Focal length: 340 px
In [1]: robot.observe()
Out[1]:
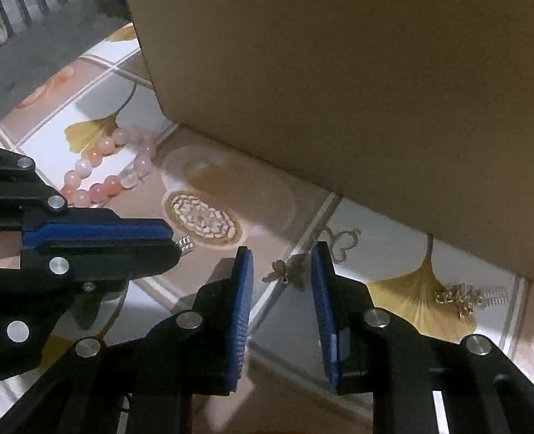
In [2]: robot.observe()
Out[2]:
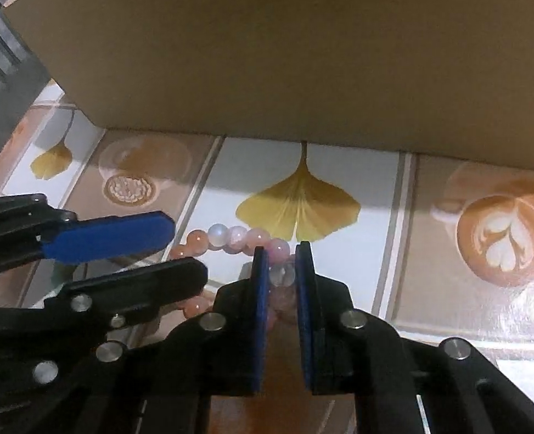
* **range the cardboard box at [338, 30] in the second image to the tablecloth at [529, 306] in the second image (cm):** 12
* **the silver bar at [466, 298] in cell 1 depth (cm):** 12
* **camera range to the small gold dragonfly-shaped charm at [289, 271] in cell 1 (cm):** 13
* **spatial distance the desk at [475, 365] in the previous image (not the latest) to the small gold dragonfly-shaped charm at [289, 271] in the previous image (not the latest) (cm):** 8
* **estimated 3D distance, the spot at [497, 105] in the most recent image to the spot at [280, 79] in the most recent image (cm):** 8
